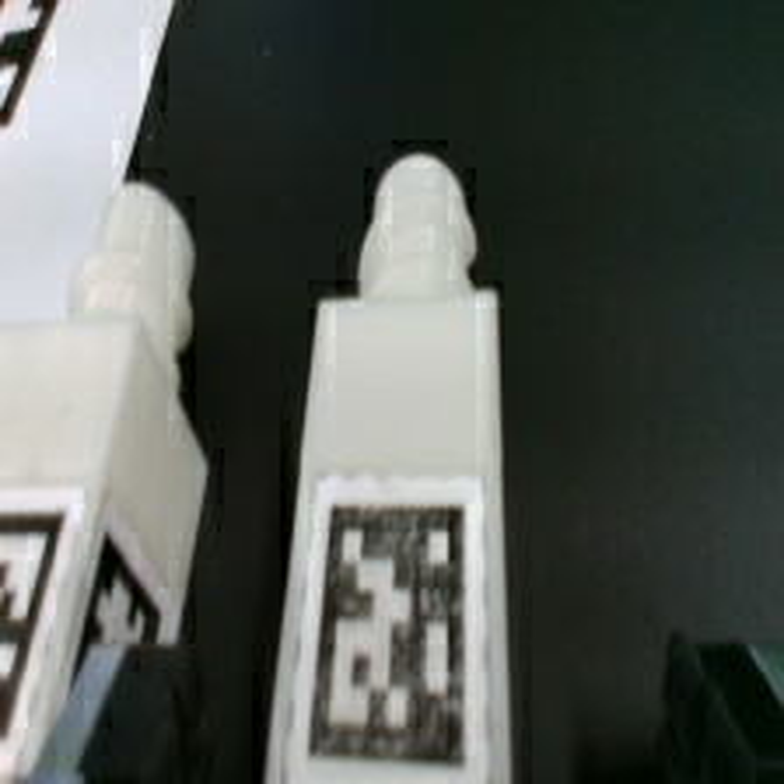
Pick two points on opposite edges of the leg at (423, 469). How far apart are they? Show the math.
Actual size ~ 2.8 cm
Edge pixels: (302, 469), (498, 469)
Apparent size = 498 - 302 = 196 px
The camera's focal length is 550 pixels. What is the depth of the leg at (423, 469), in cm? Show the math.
Depth = focal length * actual size / apparent size = 550 * 2.8 / 196 = 7.9 cm
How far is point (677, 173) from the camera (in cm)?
13.4
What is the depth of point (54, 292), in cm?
14.4
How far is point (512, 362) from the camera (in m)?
0.121
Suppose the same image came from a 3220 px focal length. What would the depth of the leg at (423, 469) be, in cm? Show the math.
Depth = focal length * actual size / apparent size = 3220 * 2.8 / 196 = 46.0 cm
